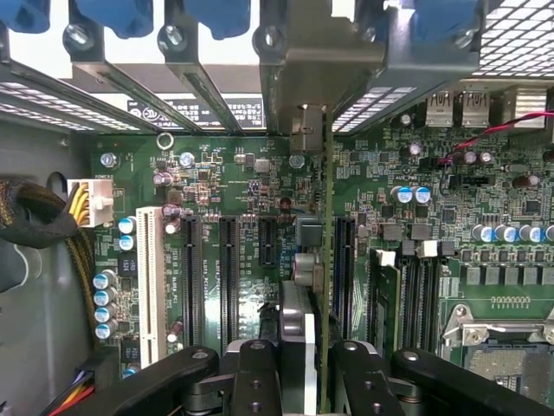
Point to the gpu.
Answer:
(305, 260)

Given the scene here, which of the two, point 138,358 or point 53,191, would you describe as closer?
point 53,191

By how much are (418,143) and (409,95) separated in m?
0.093

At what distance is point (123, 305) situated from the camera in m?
0.186

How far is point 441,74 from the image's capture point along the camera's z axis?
0.076 meters

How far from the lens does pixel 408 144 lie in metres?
0.181

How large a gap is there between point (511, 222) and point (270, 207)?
13.2cm

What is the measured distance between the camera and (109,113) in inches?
5.07

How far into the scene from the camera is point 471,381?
8.5 centimetres

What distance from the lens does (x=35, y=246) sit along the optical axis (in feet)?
0.421

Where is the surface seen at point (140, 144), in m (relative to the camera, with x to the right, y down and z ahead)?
(-0.072, -0.036, 0.180)

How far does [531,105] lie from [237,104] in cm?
13.4

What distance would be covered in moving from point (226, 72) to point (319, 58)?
23mm

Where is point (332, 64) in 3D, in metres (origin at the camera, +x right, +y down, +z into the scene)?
(0.013, -0.034, 0.079)

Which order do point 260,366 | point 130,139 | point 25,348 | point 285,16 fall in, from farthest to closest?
point 130,139 → point 25,348 → point 260,366 → point 285,16

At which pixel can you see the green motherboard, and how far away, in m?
(225, 186), 0.182 m

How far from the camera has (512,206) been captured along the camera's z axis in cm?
18.4

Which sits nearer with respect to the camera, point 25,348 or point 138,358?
point 25,348

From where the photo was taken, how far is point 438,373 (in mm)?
90
